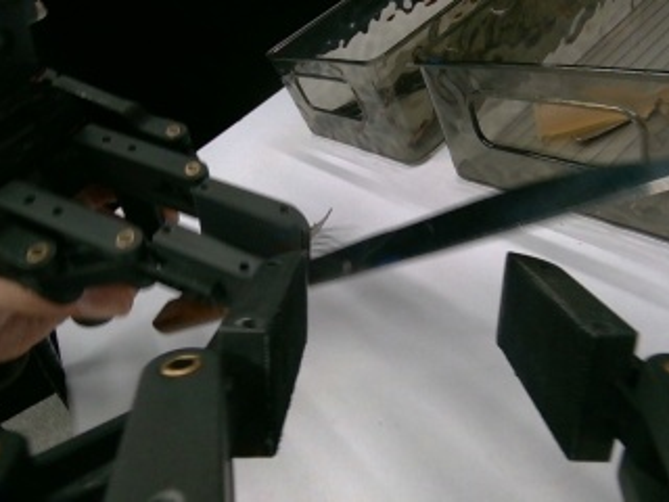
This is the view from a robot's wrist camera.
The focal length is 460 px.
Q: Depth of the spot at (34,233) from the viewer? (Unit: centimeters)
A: It's roughly 14.2 centimeters from the lens.
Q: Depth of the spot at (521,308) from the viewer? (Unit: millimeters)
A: The depth is 82 millimeters.
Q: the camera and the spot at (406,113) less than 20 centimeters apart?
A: Nope.
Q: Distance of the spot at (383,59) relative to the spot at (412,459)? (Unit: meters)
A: I get 0.204 meters.
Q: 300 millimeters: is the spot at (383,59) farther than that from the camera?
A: Nope.
